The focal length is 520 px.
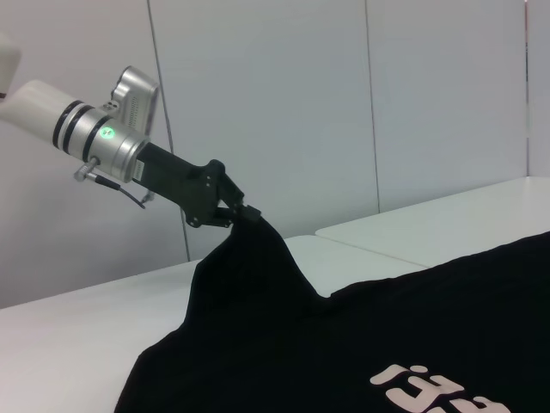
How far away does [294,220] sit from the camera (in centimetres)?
97.7

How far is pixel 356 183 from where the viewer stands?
1.017m

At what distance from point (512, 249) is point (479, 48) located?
54.9cm

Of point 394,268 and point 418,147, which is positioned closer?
point 394,268

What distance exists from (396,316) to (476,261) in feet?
0.639

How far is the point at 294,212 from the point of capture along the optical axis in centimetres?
97.4

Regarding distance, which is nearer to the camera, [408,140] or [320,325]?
[320,325]

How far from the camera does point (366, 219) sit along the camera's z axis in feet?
3.185

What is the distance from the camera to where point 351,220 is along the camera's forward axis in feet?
3.369

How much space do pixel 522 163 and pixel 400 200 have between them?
330mm

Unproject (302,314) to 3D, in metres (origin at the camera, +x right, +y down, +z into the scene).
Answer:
(0.023, 0.112, 0.548)

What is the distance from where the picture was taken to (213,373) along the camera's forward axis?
1.470ft

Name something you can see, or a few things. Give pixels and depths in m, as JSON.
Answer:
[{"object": "shirt", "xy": [430, 327], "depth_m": 0.499}, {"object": "pale wall", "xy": [344, 103], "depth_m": 0.979}]

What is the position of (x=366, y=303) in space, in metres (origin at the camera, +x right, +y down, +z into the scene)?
(0.093, 0.103, 0.565)

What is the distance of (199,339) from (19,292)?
42.9cm

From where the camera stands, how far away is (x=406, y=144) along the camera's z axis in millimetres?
1049

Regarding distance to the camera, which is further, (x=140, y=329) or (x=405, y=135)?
(x=405, y=135)

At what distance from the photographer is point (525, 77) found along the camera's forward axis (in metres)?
1.138
